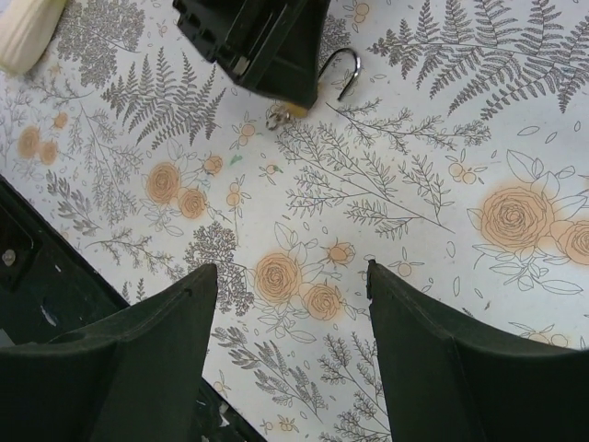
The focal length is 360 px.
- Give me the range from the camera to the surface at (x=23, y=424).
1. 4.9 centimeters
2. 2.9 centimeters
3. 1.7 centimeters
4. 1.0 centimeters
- 1
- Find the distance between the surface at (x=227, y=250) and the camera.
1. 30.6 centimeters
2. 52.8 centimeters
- 1
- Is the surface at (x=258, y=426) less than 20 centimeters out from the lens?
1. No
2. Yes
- 1
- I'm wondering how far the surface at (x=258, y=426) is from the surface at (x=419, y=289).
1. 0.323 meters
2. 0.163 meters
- 2
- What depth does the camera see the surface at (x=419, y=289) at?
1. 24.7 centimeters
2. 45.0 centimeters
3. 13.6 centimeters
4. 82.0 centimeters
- 1
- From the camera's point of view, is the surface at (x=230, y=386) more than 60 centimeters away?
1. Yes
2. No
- 2
